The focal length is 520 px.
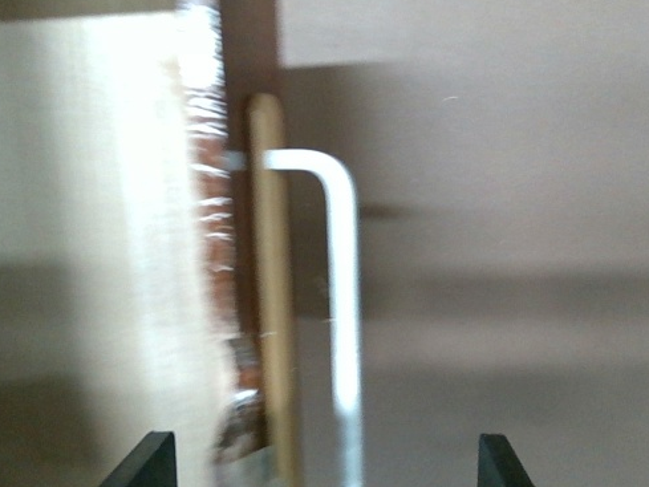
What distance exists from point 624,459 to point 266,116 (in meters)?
0.33

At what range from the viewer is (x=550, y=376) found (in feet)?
1.09

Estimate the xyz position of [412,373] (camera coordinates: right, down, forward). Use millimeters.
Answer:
(61, 91, 354)

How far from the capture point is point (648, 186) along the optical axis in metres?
0.30

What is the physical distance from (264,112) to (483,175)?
0.18m

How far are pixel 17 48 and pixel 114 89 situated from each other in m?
0.05

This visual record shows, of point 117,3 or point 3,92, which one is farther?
point 3,92

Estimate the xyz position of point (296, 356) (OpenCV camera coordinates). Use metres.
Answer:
(-0.020, 0.081, 0.372)

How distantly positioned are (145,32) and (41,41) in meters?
0.05

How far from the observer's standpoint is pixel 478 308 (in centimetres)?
33.6

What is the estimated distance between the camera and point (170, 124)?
0.25 metres

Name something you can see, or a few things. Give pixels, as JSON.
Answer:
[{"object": "handle", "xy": [347, 324]}]

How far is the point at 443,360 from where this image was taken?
1.139 ft

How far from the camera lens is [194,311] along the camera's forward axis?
271mm

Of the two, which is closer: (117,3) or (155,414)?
(117,3)

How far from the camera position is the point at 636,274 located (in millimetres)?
308

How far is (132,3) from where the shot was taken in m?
0.24

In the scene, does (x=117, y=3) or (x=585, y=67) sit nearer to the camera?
(x=117, y=3)
